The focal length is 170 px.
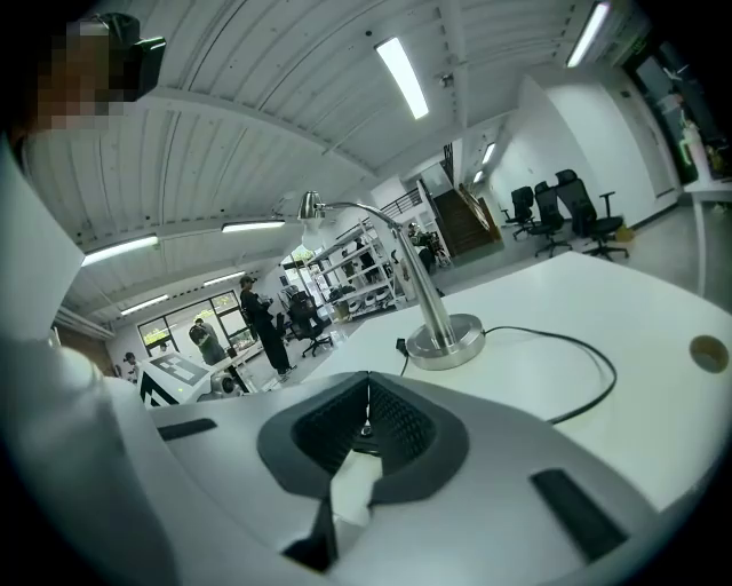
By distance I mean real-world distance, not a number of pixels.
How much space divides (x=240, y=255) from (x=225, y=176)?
276.5 cm

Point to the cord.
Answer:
(613, 370)

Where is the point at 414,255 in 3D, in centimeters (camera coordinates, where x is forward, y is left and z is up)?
(29.2, -8.3, 5.8)

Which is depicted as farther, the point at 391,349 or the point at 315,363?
the point at 315,363

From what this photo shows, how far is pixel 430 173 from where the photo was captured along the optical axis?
4.345m

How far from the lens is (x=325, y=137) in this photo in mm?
1873

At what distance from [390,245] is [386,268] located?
1.612ft

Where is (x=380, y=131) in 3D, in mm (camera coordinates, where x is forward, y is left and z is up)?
(2094, -204, 2410)

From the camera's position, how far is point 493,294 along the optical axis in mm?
409

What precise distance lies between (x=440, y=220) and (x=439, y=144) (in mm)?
2300

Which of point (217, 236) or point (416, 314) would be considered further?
point (217, 236)

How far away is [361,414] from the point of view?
9.1 cm

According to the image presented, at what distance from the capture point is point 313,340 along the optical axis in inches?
124.36

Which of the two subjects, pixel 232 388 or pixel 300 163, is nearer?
pixel 232 388

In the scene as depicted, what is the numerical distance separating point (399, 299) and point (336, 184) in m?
2.601

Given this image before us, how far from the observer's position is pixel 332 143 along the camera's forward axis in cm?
201.6

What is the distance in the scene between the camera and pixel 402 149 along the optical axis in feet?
8.975

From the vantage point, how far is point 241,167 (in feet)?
5.522
